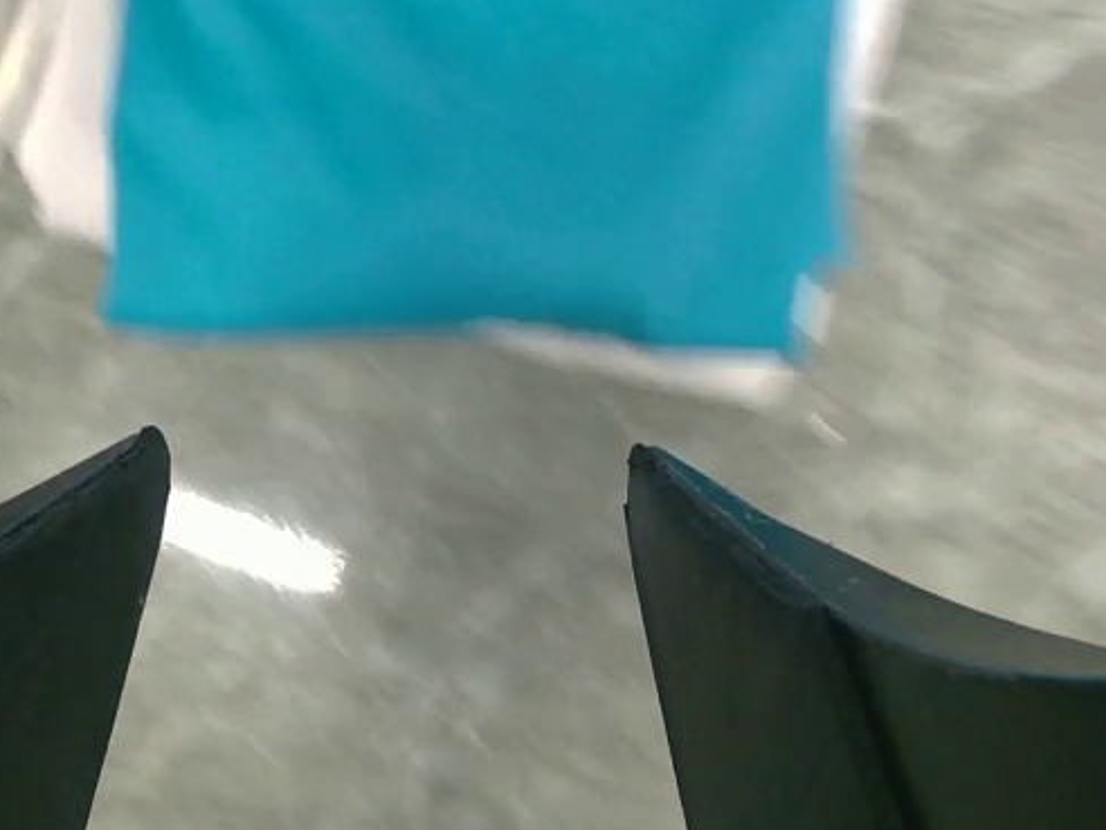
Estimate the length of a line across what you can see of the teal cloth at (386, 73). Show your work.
Physical size ≈ 22.1 cm
Edge pixels: (122, 69), (832, 82)
Size in pixels = √((832 - 122)² + (82 - 69)²) = 710 px
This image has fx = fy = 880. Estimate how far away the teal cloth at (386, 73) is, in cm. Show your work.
Depth = focal length × physical size / size in pixels = 880 × 22.1 / 710 = 27.4 cm
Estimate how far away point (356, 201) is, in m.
0.265
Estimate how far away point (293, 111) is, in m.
0.262
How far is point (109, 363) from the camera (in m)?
0.324
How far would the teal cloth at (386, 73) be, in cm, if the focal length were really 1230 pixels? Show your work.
Depth = focal length × physical size / size in pixels = 1230 × 22.1 / 710 = 38.3 cm
